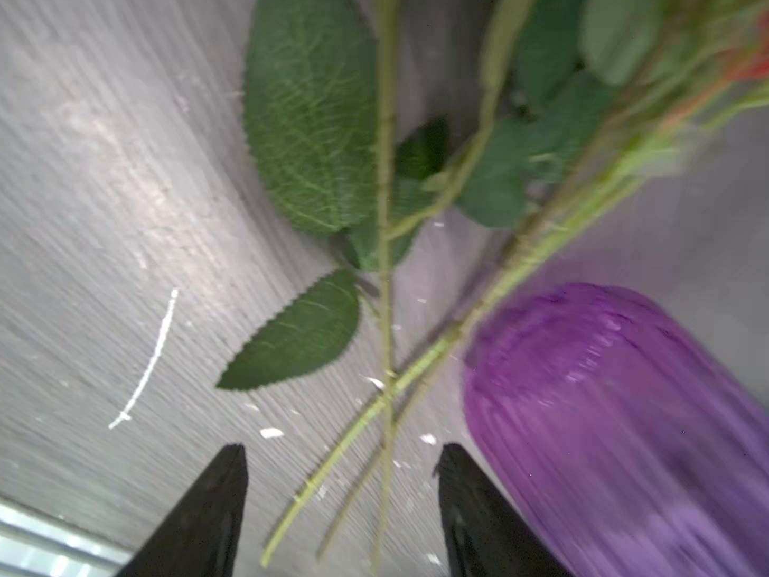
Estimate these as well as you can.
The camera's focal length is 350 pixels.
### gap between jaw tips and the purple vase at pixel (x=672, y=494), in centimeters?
12.2

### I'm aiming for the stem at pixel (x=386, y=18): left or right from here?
right

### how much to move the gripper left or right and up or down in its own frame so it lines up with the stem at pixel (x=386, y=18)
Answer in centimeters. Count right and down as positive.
[1.4, -10.0]

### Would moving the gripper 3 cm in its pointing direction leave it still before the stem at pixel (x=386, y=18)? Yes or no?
yes

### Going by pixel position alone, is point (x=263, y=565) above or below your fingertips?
below

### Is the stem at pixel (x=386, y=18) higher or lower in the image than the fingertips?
higher

